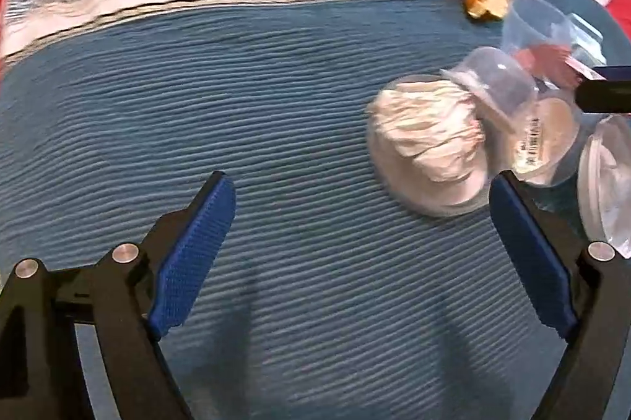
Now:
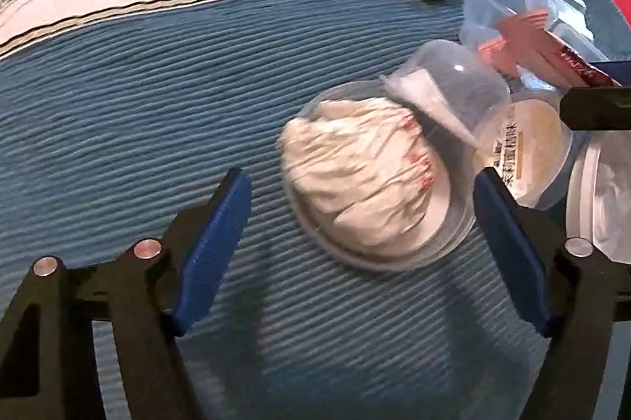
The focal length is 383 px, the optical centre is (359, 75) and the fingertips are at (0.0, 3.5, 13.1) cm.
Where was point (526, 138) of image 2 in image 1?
[546, 129]
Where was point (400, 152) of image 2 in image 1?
[461, 117]
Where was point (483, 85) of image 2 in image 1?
[519, 83]
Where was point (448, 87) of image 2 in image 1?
[493, 82]
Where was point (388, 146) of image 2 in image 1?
[454, 112]
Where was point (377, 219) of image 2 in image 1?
[444, 161]
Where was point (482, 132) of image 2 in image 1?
[515, 120]
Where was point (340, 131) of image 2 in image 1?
[422, 98]
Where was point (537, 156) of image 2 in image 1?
[554, 142]
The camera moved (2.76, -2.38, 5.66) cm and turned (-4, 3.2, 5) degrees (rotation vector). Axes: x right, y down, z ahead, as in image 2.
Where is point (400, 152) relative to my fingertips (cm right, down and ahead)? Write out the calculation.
Match in image 1: (461, 117)
Lens distortion: small
With the camera's turn undone = (461, 117) rotated by (4, -3.2, -5) degrees = (440, 82)
Shift in y = 82 - 152 = -70 px
Pixels from centre = 82 - 75 = 7 px
Depth = (focal length * move down - pixels from centre * move ahead) / shift = (383 * (-2.38) - 7 * 5.66) / (-70) = (-911.54 - 39.62) / (-70) = -951.16 / (-70) = 13.6 cm
Right of the camera = (x - centre x) * depth / focal length = (400 - 359) * 13.6 / 383 = 1.5 cm
Down from the camera = (y - centre y) * depth / focal length = (152 - 75) * 13.6 / 383 = 2.7 cm
From the fingertips = (right, down, depth) - fingertips = (1.5, 2.7, 13.6) - (0.0, 3.5, 13.1) = (1.5, -0.8, 0.5) cm
Between the fingers? maybe
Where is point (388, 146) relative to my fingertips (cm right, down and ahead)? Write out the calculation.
Match in image 1: (454, 112)
Lens distortion: small
With the camera's turn undone = (454, 112) rotated by (4, -3.2, -5) degrees = (433, 78)
Shift in y = 78 - 146 = -68 px
Pixels from centre = 78 - 75 = 3 px
Depth = (focal length * move down - pixels from centre * move ahead) / shift = (383 * (-2.38) - 3 * 5.66) / (-68) = (-911.54 - 16.98) / (-68) = -928.52 / (-68) = 13.7 cm
Right of the camera = (x - centre x) * depth / focal length = (388 - 359) * 13.7 / 383 = 1.0 cm
Down from the camera = (y - centre y) * depth / focal length = (146 - 75) * 13.7 / 383 = 2.5 cm
From the fingertips = (right, down, depth) - fingertips = (1.0, 2.5, 13.7) - (0.0, 3.5, 13.1) = (1.0, -1.0, 0.6) cm
Between the fingers? maybe
